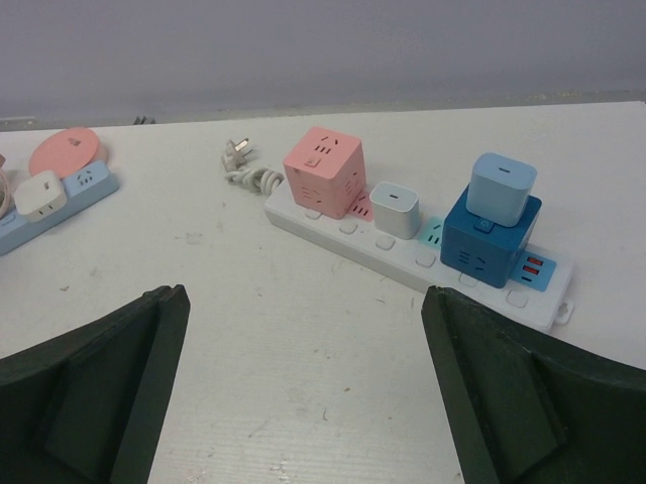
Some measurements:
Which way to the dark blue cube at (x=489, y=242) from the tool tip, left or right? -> Right.
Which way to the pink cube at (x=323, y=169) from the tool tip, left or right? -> Right.
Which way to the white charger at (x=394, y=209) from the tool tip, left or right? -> Right.
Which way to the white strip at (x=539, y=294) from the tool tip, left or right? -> Right.
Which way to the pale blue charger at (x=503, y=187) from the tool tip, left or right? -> Right.
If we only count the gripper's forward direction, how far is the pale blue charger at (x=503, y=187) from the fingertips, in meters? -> 0.154 meters.
